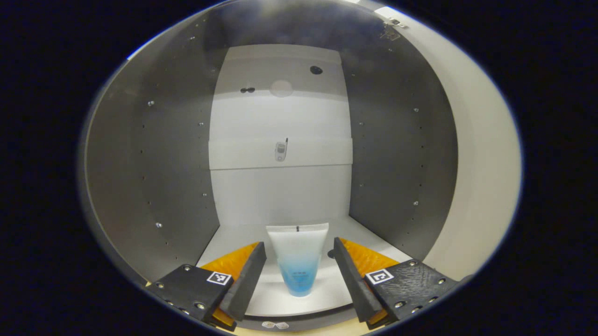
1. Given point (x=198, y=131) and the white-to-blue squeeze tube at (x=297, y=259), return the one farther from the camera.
point (x=198, y=131)
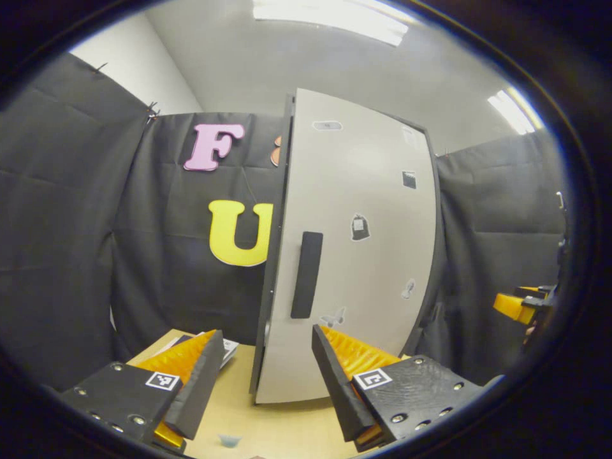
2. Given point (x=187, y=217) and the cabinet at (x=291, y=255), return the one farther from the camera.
point (x=187, y=217)
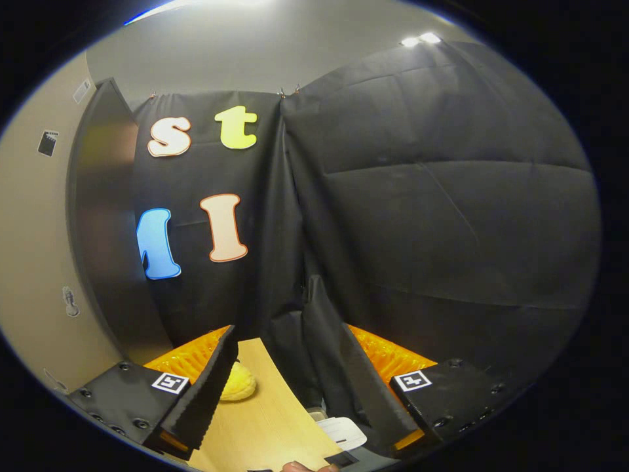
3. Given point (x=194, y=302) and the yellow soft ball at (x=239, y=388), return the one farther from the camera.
point (x=194, y=302)
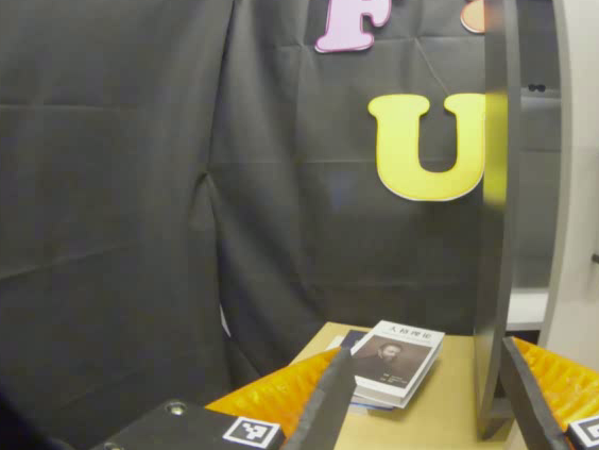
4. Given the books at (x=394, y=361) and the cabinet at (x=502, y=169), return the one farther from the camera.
books
